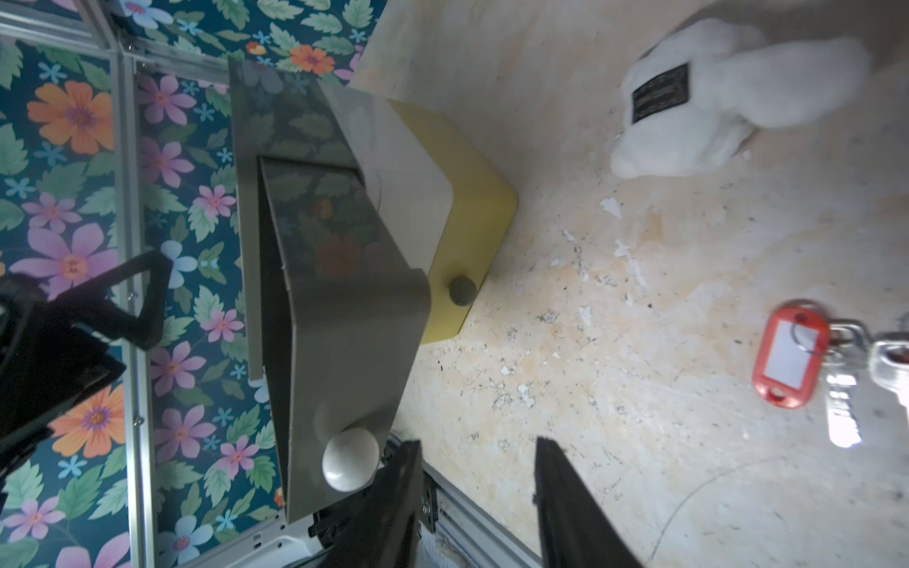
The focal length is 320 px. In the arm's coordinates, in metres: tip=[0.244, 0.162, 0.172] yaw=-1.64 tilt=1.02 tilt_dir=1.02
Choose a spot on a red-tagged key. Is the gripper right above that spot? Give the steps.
Red-tagged key: pixel (797, 334)
Going straight down, the gripper lands at: (701, 360)
Offset right in the image ≈ 0.041 m
Offset up in the image ≈ 0.022 m
Image right, in the arm's axes = (cos(yaw), sin(yaw)) = (cos(-1.64), sin(-1.64)) = (-0.069, -0.998)
Image up, in the arm's axes = (-sin(yaw), cos(yaw)) = (0.998, -0.069)
Move = offset right × image right + offset up × image up = 0.041 × (-0.069, -0.998) + 0.022 × (0.998, -0.069) = (0.019, -0.042) m
Goal = tip + move = (0.244, 0.162) + (0.019, -0.042) = (0.263, 0.120) m
Distance to move = √(0.019² + (-0.042)²) = 0.046 m
Lined up (within 0.02 m)? 0.046 ≥ 0.02, so no
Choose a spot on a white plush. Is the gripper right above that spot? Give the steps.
White plush: pixel (755, 84)
Going straight down, the gripper lands at: (701, 360)
Offset right in the image ≈ 0.030 m
Offset up in the image ≈ 0.124 m
Image right, in the arm's axes = (cos(yaw), sin(yaw)) = (cos(-1.64), sin(-1.64)) = (-0.069, -0.998)
Image up, in the arm's axes = (-sin(yaw), cos(yaw)) = (0.998, -0.069)
Move = offset right × image right + offset up × image up = 0.030 × (-0.069, -0.998) + 0.124 × (0.998, -0.069) = (0.122, -0.038) m
Goal = tip + move = (0.244, 0.162) + (0.122, -0.038) = (0.366, 0.124) m
Distance to move = √(0.122² + (-0.038)²) = 0.128 m
Lined up (within 0.02 m)? 0.128 ≥ 0.02, so no
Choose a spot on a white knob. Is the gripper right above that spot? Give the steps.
White knob: pixel (352, 450)
Going straight down, the gripper lands at: (701, 360)
Offset right in the image ≈ -0.091 m
Offset up in the image ≈ -0.038 m
Image right, in the arm's axes = (cos(yaw), sin(yaw)) = (cos(-1.64), sin(-1.64)) = (-0.069, -0.998)
Image up, in the arm's axes = (-sin(yaw), cos(yaw)) = (0.998, -0.069)
Move = offset right × image right + offset up × image up = -0.091 × (-0.069, -0.998) + (-0.038) × (0.998, -0.069) = (-0.032, 0.093) m
Goal = tip + move = (0.244, 0.162) + (-0.032, 0.093) = (0.212, 0.255) m
Distance to move = √((-0.032)² + 0.093²) = 0.098 m
Lined up (within 0.02 m)? 0.098 ≥ 0.02, so no
